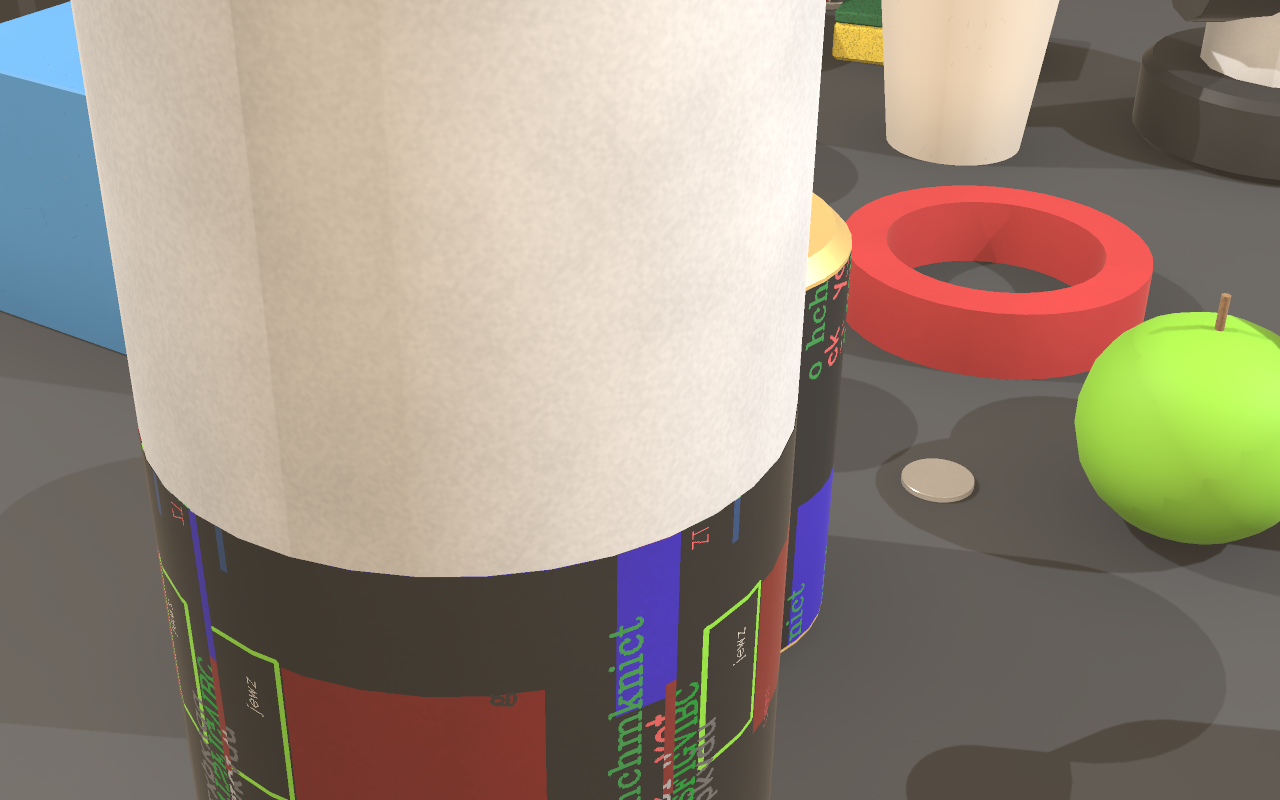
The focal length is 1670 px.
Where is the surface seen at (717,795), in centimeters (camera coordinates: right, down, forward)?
(1.1, 5.4, 22.6)

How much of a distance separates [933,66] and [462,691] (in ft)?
1.773

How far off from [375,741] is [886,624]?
0.252m

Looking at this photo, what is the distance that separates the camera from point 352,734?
0.202 m

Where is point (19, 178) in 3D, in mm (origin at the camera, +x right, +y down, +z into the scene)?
(-202, -72, 543)

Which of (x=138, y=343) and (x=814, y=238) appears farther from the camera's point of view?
(x=814, y=238)

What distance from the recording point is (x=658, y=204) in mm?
173

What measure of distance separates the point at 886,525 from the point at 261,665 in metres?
0.295

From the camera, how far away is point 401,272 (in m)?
0.169

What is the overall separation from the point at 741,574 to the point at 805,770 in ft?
0.619

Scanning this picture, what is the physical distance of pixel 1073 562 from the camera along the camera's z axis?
46.0 cm

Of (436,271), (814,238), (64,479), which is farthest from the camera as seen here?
(64,479)

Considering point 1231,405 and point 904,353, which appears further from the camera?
point 904,353

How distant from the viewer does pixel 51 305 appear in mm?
564

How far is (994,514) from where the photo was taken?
480 mm

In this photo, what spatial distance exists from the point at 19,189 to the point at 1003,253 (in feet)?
1.145

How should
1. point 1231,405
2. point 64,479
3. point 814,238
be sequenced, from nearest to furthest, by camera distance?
point 814,238 < point 1231,405 < point 64,479

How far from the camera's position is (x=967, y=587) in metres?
0.449

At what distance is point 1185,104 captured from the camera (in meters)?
0.703

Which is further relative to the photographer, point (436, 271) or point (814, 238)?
point (814, 238)

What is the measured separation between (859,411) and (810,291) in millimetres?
167

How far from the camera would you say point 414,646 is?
193 mm

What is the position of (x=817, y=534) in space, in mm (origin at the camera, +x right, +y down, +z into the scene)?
(44, 33, 411)
